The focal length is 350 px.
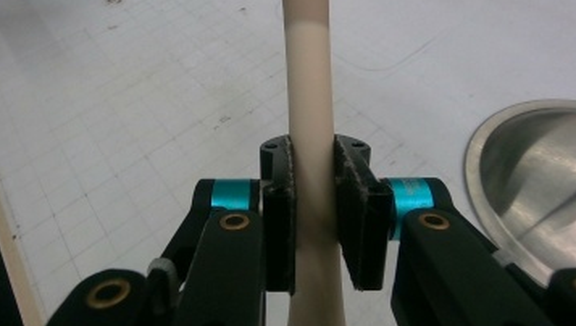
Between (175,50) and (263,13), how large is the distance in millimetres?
95

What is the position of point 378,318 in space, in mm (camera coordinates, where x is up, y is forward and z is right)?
(-81, 185, 47)

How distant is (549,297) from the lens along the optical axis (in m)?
0.06

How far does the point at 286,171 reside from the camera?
0.08 meters

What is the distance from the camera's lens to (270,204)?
0.248 feet

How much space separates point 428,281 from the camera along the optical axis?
0.06m

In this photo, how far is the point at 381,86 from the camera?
27.6cm

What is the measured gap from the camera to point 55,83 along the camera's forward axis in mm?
311

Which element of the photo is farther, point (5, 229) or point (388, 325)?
point (5, 229)

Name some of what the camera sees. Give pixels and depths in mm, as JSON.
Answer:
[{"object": "pale wooden handle", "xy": [308, 81], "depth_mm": 97}]

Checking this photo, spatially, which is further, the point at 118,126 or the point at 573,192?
the point at 118,126

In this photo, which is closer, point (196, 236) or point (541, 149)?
point (196, 236)

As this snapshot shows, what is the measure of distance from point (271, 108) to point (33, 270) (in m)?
0.19

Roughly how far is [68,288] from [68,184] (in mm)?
77

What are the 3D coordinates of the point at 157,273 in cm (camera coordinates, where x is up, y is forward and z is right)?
(-2.0, 6.2, -2.3)

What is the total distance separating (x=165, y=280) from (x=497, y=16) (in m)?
0.36

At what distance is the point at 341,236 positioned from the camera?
0.09 metres

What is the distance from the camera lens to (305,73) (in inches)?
3.82
